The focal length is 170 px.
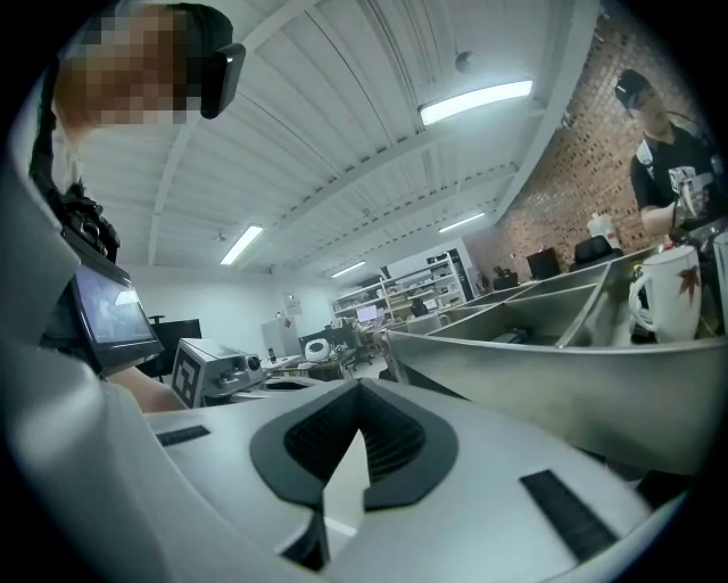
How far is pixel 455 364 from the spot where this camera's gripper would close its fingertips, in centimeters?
16.1

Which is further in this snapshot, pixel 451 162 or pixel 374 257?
pixel 374 257

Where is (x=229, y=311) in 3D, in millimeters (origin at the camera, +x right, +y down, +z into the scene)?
(-2502, 389, 2708)

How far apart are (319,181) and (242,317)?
279.2cm

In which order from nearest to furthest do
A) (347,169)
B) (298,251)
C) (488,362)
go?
1. (488,362)
2. (347,169)
3. (298,251)

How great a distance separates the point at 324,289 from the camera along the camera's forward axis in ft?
14.405

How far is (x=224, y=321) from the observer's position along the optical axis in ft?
8.470

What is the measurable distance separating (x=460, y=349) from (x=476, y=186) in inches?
130.71

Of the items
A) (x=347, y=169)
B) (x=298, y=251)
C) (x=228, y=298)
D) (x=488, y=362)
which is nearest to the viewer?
(x=488, y=362)

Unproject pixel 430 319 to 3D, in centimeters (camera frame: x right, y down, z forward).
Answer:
(15.9, 6.8, 38.5)

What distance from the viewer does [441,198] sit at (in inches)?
102.69

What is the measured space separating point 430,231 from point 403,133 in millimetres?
2595

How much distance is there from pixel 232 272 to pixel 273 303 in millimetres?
1096

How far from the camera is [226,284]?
280.8 centimetres

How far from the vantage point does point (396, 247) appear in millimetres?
3958

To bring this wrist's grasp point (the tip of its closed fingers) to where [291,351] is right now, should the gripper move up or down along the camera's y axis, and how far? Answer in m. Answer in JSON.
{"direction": "down", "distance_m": 1.135}

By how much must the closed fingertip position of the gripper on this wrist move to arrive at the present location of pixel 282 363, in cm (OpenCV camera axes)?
(-113.2, 98.4, 207.7)

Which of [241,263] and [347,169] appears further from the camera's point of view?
[241,263]

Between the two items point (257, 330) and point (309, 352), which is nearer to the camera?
point (309, 352)

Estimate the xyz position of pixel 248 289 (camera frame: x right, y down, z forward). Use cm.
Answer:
(-239.0, -1.7, 318.0)

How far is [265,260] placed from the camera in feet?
11.115

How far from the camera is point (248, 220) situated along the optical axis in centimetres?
205.7

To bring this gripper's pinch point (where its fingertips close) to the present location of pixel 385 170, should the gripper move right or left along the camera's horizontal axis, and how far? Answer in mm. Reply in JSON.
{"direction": "right", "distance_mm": 290}

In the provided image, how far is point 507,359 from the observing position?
118 mm

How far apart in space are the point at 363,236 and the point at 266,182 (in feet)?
6.712

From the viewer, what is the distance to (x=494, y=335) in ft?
0.952

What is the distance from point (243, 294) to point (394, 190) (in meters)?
3.381
